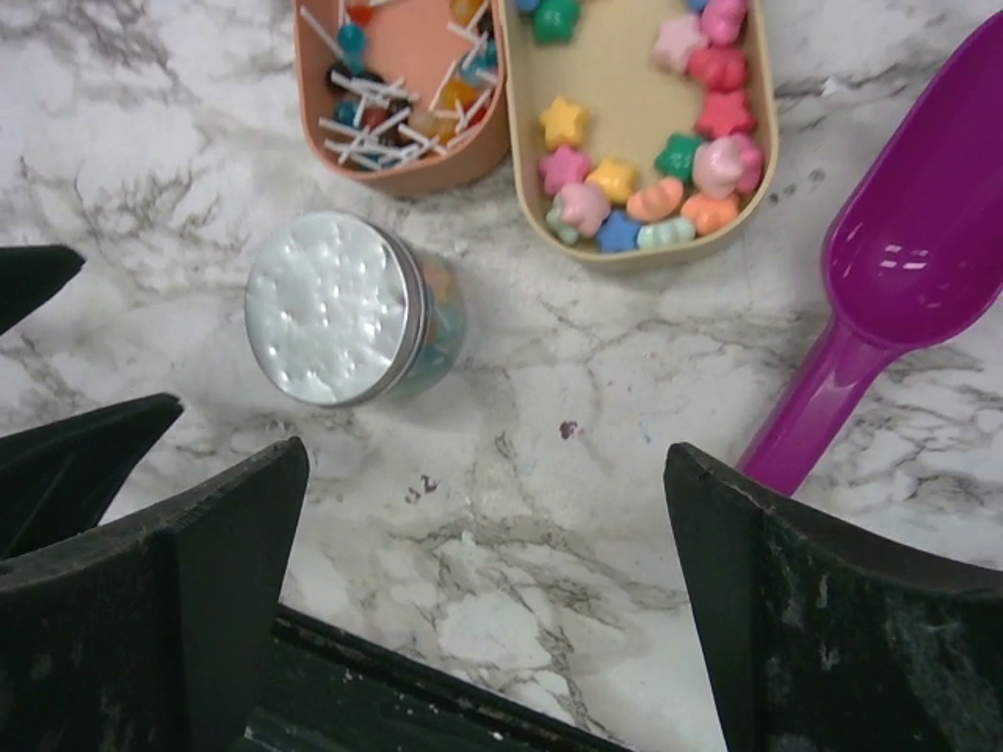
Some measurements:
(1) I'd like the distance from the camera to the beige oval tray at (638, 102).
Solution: 27.8 centimetres
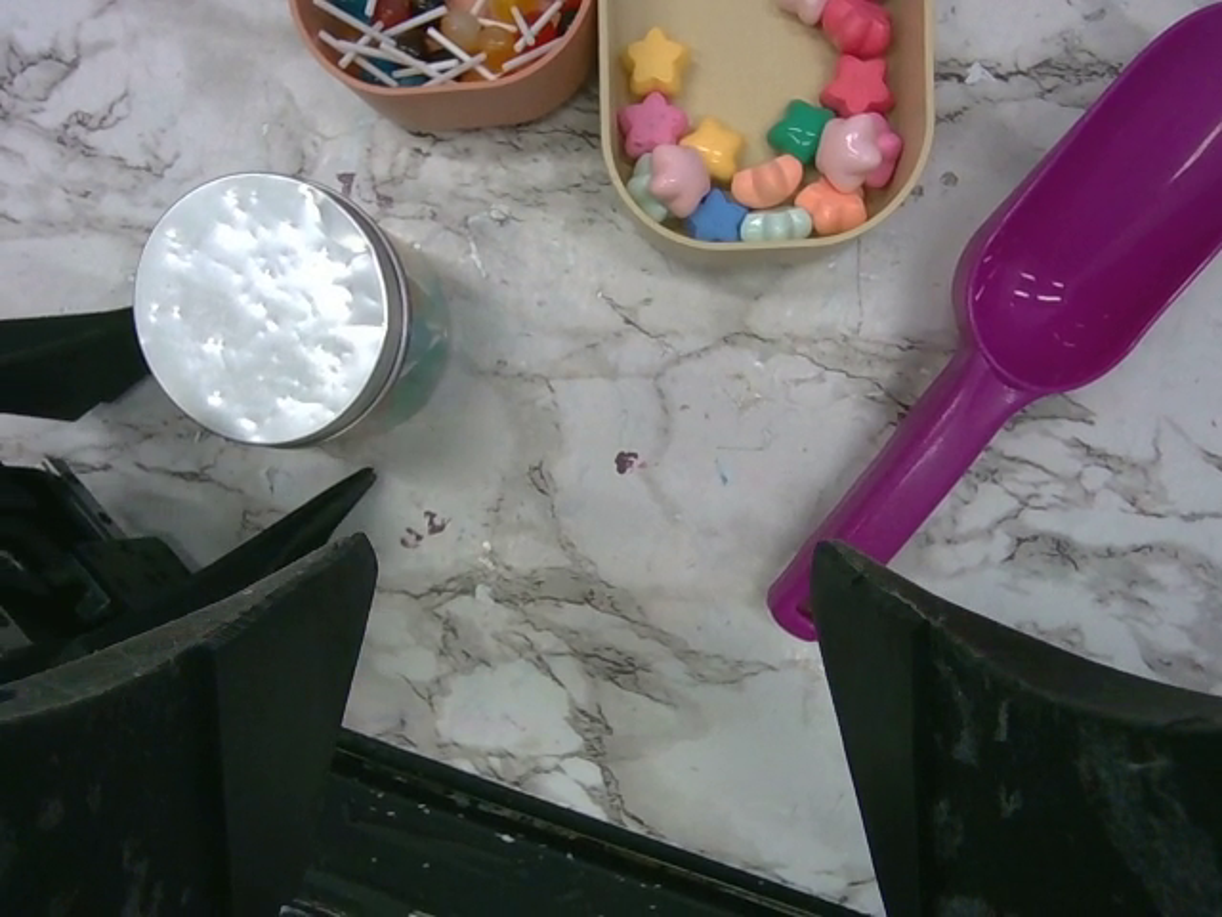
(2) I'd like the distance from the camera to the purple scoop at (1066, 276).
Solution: 24.6 centimetres
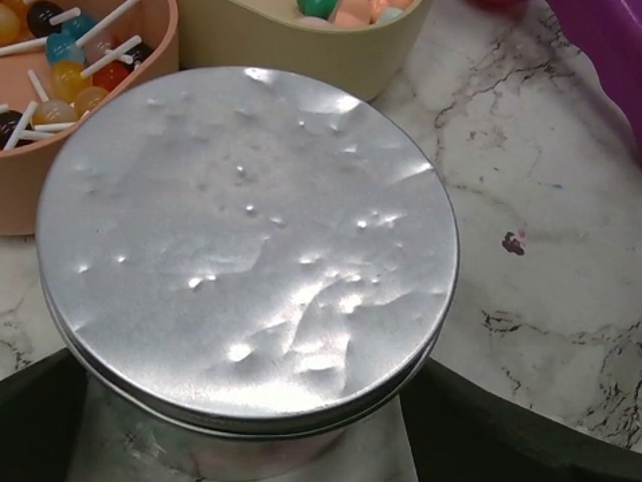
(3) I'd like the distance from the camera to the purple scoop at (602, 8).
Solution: 20.6 centimetres
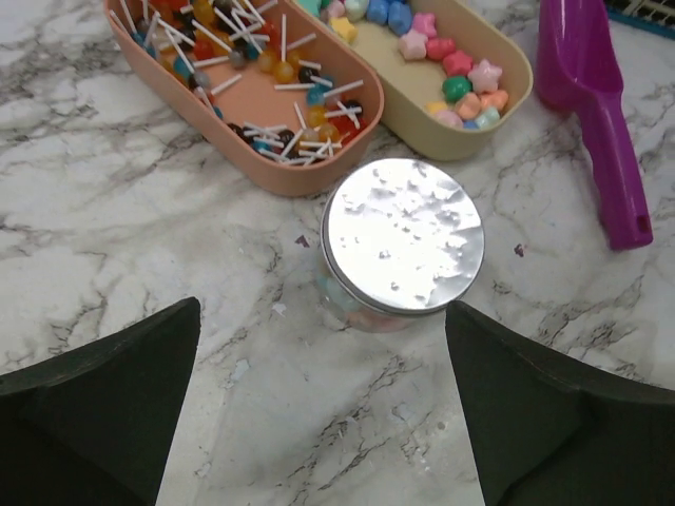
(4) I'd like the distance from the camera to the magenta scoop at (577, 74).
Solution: 33.0 centimetres
